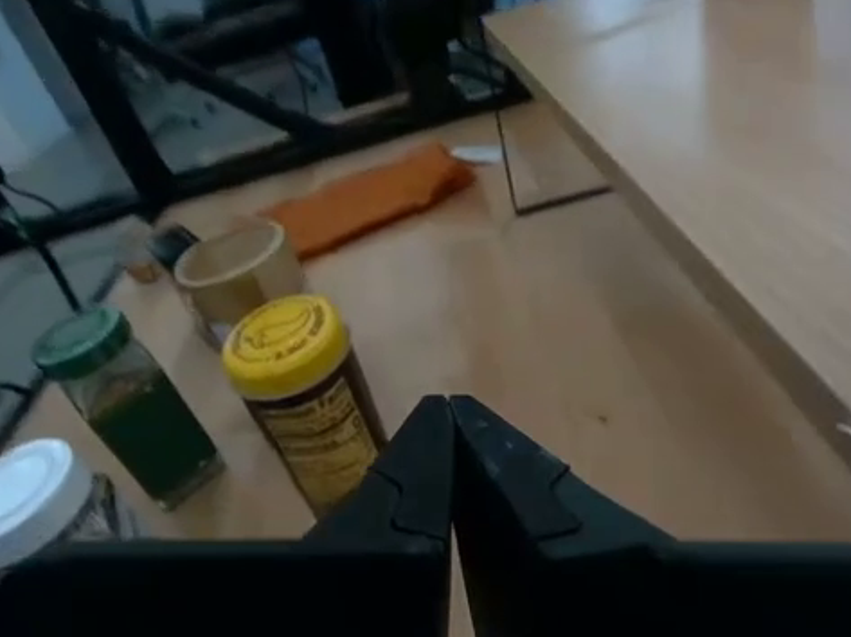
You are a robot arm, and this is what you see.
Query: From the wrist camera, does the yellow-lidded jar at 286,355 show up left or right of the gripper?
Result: From what I can see, left.
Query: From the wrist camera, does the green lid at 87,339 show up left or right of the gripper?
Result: From what I can see, left.
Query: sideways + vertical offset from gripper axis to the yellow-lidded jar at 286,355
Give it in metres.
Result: Move 0.050 metres left and 0.030 metres down.
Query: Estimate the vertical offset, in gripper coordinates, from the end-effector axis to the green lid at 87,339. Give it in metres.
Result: Move the gripper 0.046 metres down.
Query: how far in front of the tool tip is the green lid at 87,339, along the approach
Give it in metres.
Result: Close to 0.151 metres.
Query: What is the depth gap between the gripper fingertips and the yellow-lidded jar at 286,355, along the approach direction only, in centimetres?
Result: 9.9 centimetres forward.
